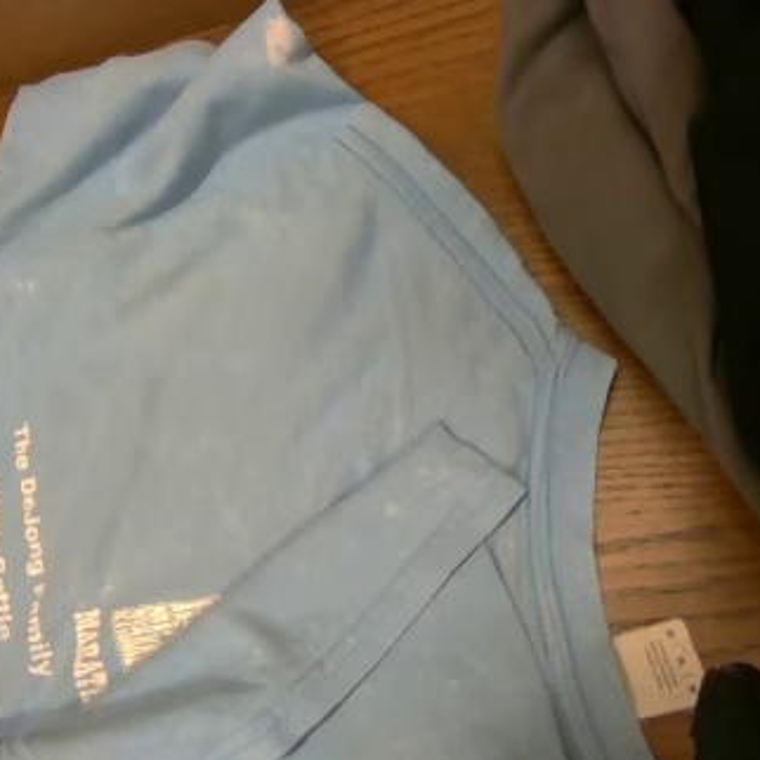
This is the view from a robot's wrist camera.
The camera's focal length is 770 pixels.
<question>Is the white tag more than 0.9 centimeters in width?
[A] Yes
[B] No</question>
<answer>A</answer>
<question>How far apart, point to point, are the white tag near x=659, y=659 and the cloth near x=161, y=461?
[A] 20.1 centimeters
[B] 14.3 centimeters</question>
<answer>A</answer>
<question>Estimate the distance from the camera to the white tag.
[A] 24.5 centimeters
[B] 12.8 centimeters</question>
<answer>A</answer>
